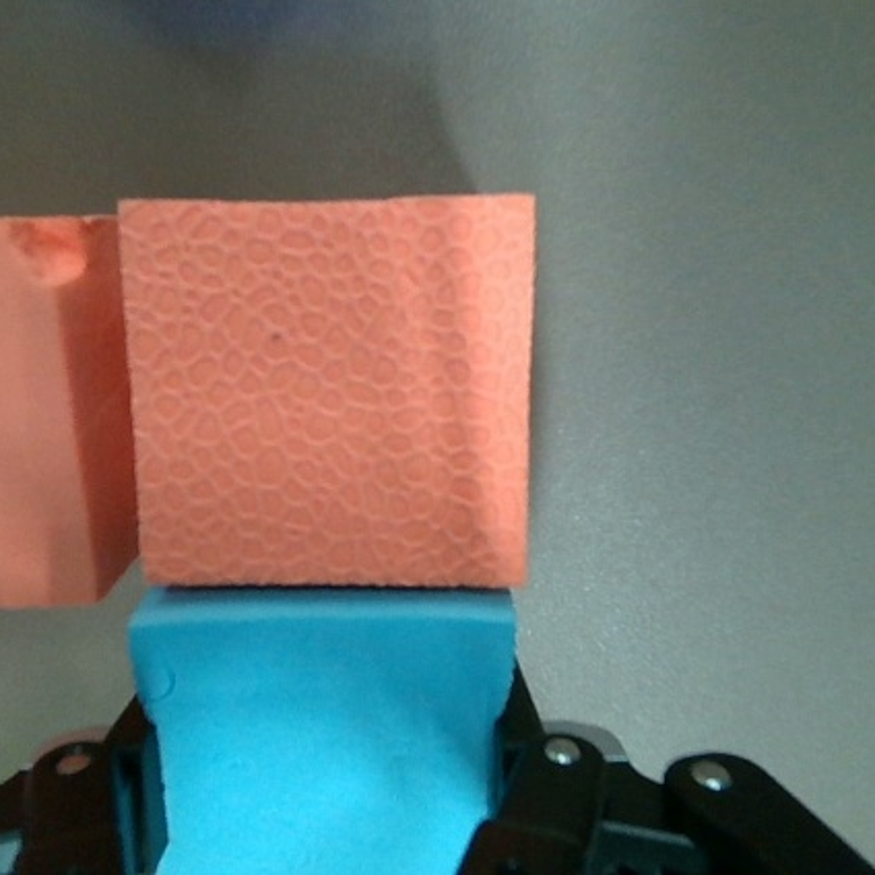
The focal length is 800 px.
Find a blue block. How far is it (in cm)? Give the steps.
Position in the image: (327, 719)
Edges: (157, 731), (494, 731)
Size in pixels = 494 - 157 = 337 px
True size ≈ 5.2 cm
Distance = focal length * true size / size in pixels = 800 * 5.2 / 337 = 12.3 cm
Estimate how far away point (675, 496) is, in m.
0.184
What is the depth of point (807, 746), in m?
0.194
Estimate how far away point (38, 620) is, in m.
0.191
